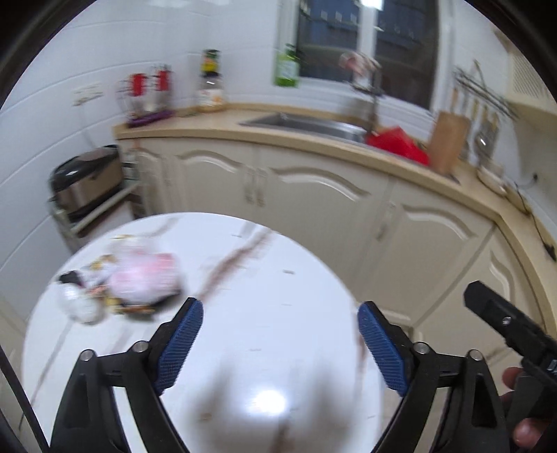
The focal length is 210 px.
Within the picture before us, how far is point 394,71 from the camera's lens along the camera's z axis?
779 mm

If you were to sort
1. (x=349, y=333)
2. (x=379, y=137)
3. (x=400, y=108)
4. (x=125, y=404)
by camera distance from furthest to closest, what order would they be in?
(x=400, y=108) → (x=379, y=137) → (x=349, y=333) → (x=125, y=404)

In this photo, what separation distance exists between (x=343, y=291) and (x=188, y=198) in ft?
2.751

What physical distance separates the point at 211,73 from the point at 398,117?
1055 mm

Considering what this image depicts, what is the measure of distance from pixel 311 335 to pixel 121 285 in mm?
255

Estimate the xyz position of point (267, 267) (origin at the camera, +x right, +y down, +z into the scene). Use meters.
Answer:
(-0.019, 0.029, 0.350)

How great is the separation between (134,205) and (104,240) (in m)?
0.705

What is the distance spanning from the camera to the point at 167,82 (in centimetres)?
87.0

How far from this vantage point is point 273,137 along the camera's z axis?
63.4cm

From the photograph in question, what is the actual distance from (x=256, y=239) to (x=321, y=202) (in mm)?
403

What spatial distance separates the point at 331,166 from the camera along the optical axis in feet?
2.099

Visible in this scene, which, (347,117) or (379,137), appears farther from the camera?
(347,117)

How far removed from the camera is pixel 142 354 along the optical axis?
0.065 metres

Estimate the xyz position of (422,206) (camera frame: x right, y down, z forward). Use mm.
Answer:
(450, -131, 600)

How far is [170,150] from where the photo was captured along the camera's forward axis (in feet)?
2.613

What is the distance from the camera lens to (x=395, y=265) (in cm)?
77.8

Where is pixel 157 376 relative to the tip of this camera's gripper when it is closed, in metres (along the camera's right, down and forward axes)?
(-0.042, 0.010, -0.070)

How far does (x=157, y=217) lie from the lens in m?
0.429

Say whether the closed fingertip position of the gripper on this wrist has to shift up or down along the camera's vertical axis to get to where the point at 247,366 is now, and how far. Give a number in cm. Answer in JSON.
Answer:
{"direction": "down", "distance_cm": 9.9}

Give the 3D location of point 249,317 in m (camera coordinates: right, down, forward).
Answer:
(-0.039, 0.089, 0.280)

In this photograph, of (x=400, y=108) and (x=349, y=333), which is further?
(x=400, y=108)

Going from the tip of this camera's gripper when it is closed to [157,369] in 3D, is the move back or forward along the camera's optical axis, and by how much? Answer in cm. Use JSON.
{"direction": "back", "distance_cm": 6.9}

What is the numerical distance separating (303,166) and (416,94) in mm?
871

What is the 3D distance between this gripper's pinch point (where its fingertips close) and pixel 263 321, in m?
0.160

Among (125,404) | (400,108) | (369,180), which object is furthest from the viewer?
(400,108)

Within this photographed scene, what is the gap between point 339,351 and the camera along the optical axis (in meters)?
0.249

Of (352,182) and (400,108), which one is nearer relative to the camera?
(352,182)
